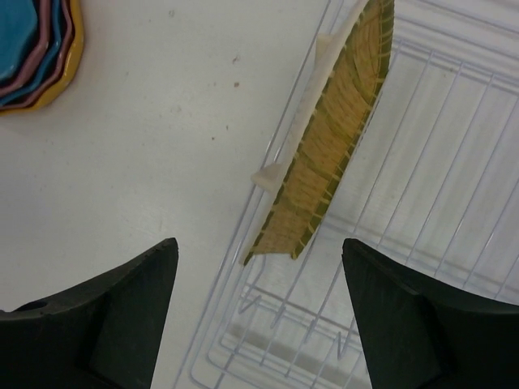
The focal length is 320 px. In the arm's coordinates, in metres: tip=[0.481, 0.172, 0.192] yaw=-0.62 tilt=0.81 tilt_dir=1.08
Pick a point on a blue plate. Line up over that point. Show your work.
Blue plate: pixel (19, 18)
Going straight down, the gripper lands at: (270, 230)
Gap right in the image ≈ -0.245 m
Gap up in the image ≈ 0.186 m
Image right, in the arm's axes = (cos(yaw), sin(yaw)) = (cos(-0.62), sin(-0.62)) = (0.814, -0.581)
Image up, in the arm's axes = (-sin(yaw), cos(yaw)) = (0.581, 0.814)
Move = gap right · image right + gap up · image up = -0.245 · (0.814, -0.581) + 0.186 · (0.581, 0.814) = (-0.091, 0.294) m
New position = tip + move = (0.481, 0.172) + (-0.091, 0.294) = (0.390, 0.466) m
Distance to move = √((-0.091)² + 0.294²) = 0.308 m
Lined up to begin with (within 0.02 m)? 0.308 ≥ 0.02, so no
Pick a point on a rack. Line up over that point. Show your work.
Rack: pixel (427, 194)
Going straight down, the gripper lands at: (270, 230)
Gap right in the image ≈ 0.148 m
Gap up in the image ≈ 0.018 m
Image right, in the arm's axes = (cos(yaw), sin(yaw)) = (cos(-0.62), sin(-0.62)) = (0.814, -0.581)
Image up, in the arm's axes = (-sin(yaw), cos(yaw)) = (0.581, 0.814)
Move = gap right · image right + gap up · image up = 0.148 · (0.814, -0.581) + 0.018 · (0.581, 0.814) = (0.131, -0.071) m
New position = tip + move = (0.481, 0.172) + (0.131, -0.071) = (0.612, 0.101) m
Distance to move = √(0.131² + (-0.071)²) = 0.149 m
Lined up to begin with (within 0.02 m)? 0.149 ≥ 0.02, so no
